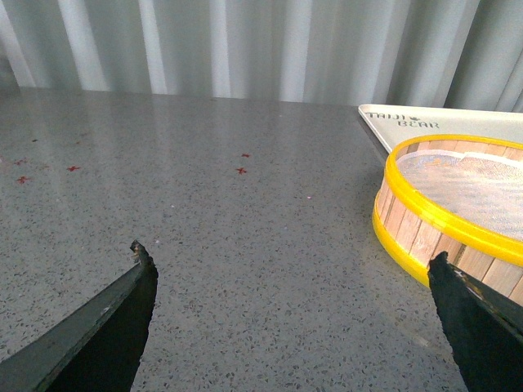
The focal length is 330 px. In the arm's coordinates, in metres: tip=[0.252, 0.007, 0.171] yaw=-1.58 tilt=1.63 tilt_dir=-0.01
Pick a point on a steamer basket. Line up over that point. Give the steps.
Steamer basket: at (414, 228)
Going straight down, the gripper lands: below the picture
Offset right in the picture ≈ 0.116 m
Offset up in the picture ≈ 0.141 m
Picture right, in the arm's axes = (cos(yaw), sin(yaw)) = (cos(-1.58), sin(-1.58)) = (-0.009, -1.000)
Picture up, in the arm's axes = (-sin(yaw), cos(yaw)) = (1.000, -0.009)
Move = offset right × picture right + offset up × picture up = 0.116 × (-0.009, -1.000) + 0.141 × (1.000, -0.009) = (0.140, -0.117) m
New position = tip + move = (0.252, 0.007) + (0.140, -0.117) = (0.392, -0.110) m
Length of the move = √(0.140² + (-0.117)²) = 0.182 m
Lined up before moving (within 0.02 m)? 0.182 ≥ 0.02, so no
